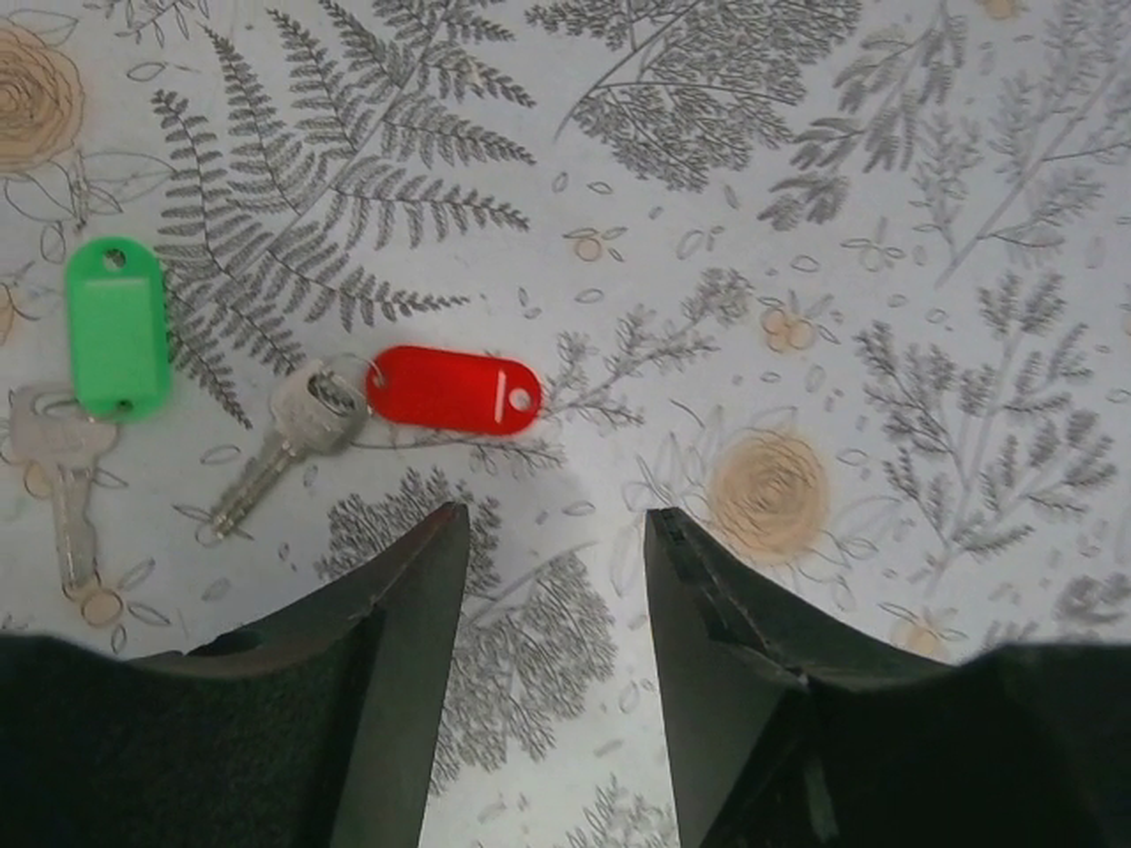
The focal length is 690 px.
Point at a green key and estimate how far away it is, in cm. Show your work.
Location: (115, 287)
Edge pixels: (109, 237), (125, 418)
Apparent size = √((125 − 109)² + (418 − 237)²) = 182 px
Actual size ≈ 4.8 cm
Depth = focal length × actual size ÷ apparent size = 690 × 4.8 ÷ 182 = 18.2 cm
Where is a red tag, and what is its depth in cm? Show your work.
Location: (421, 387)
Edge pixels: (368, 379), (540, 403)
Apparent size = √((540 − 368)² + (403 − 379)²) = 174 px
Actual size ≈ 4.8 cm
Depth = focal length × actual size ÷ apparent size = 690 × 4.8 ÷ 174 = 19.0 cm
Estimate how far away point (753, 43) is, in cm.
21.8
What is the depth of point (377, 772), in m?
0.08
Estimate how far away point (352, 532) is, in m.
0.19
